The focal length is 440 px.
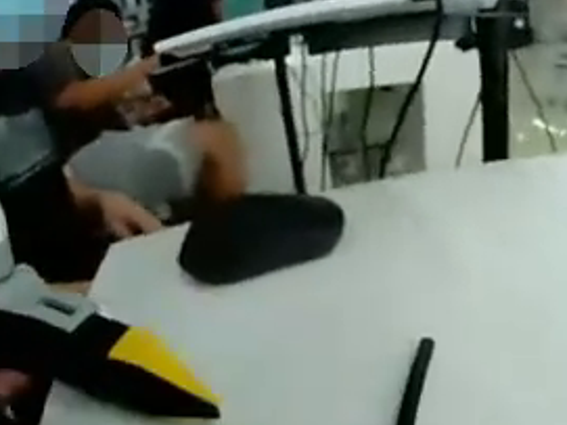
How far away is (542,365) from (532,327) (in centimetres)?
2.4

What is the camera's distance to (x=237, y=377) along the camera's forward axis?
17.4cm

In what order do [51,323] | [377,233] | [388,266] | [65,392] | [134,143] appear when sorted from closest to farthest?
[51,323]
[65,392]
[388,266]
[377,233]
[134,143]

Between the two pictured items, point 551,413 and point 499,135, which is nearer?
point 551,413

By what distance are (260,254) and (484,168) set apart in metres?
0.211

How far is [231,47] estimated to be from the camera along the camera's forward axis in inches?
13.83

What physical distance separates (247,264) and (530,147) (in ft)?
10.030

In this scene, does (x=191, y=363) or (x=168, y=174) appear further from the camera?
(x=168, y=174)

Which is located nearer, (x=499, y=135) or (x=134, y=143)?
(x=499, y=135)

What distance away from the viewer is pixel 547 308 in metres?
0.171

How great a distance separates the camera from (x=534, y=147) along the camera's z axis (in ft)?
8.901

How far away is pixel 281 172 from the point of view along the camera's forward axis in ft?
5.835

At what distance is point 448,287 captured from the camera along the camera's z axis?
0.202 meters

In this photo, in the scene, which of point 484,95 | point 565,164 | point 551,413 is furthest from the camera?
point 484,95

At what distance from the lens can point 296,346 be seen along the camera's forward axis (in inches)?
7.33

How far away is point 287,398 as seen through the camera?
0.521 feet

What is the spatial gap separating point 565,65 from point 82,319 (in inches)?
195.14

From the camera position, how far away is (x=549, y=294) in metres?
0.180

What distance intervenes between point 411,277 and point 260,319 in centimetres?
7.9

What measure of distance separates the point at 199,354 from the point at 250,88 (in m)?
1.573

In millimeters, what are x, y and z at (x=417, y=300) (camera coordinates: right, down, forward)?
(62, 41, 198)

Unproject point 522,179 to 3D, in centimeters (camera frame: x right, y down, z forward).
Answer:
(18.4, -3.1, 31.1)

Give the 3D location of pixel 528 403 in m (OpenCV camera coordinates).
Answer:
(0.084, 0.067, 0.128)
